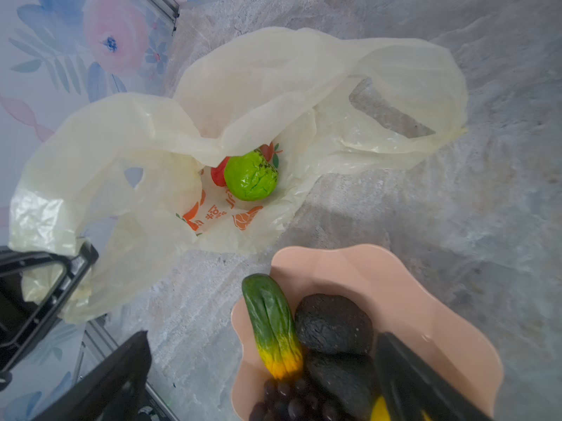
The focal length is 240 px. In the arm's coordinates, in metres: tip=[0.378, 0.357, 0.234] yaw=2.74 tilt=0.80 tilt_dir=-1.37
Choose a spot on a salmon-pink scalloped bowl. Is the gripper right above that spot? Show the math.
Salmon-pink scalloped bowl: at (361, 272)
Going straight down, the gripper lands at: (357, 287)
Error right in the picture ≈ 0.008 m
Error up in the picture ≈ 0.017 m
Picture right, in the arm's axes = (cos(yaw), sin(yaw)) = (cos(2.74), sin(2.74)) = (-0.920, 0.391)
Picture up, in the arm's axes = (-sin(yaw), cos(yaw)) = (-0.391, -0.920)
Move = error right * picture right + error up * picture up = 0.008 * (-0.920, 0.391) + 0.017 * (-0.391, -0.920) = (-0.014, -0.013) m
New position = tip + move = (0.378, 0.357) + (-0.014, -0.013) = (0.364, 0.344) m
Distance to move = sqrt((-0.014)^2 + (-0.013)^2) = 0.019 m
Lined up (within 0.02 m)? 0.019 < 0.02, so yes
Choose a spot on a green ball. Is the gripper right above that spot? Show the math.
Green ball: at (251, 176)
Going straight down, the gripper lands at: (357, 287)
Error right in the picture ≈ -0.115 m
Error up in the picture ≈ 0.126 m
Picture right, in the arm's axes = (cos(yaw), sin(yaw)) = (cos(2.74), sin(2.74)) = (-0.920, 0.391)
Picture up, in the arm's axes = (-sin(yaw), cos(yaw)) = (-0.391, -0.920)
Move = error right * picture right + error up * picture up = -0.115 * (-0.920, 0.391) + 0.126 * (-0.391, -0.920) = (0.057, -0.161) m
New position = tip + move = (0.378, 0.357) + (0.057, -0.161) = (0.435, 0.196) m
Distance to move = sqrt(0.057^2 + (-0.161)^2) = 0.171 m
Lined up (within 0.02 m)? 0.171 >= 0.02, so no
